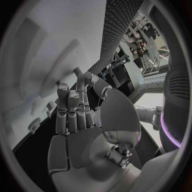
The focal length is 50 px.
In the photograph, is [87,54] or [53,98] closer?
[87,54]

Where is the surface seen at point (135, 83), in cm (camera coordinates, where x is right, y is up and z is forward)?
(249.8, 57.4, 266.7)

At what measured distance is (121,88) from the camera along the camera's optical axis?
2935 mm

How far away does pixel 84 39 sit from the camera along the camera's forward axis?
63 mm

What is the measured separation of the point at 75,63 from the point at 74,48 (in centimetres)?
3.7

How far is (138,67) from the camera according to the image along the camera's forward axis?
231.0 centimetres

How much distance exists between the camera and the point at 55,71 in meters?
0.07

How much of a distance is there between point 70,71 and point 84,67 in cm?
5.7

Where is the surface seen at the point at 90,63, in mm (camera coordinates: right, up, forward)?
(-12, 90, 177)

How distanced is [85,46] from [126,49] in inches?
124.65

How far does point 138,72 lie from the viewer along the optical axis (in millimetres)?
2403

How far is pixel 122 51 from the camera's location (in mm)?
878

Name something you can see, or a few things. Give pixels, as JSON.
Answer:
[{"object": "board", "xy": [48, 48]}]

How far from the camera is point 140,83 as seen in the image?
8.508 ft

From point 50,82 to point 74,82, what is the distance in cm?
12.7

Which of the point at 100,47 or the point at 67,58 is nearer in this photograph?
the point at 67,58

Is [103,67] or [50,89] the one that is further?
[103,67]

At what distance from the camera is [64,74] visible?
9.8 centimetres
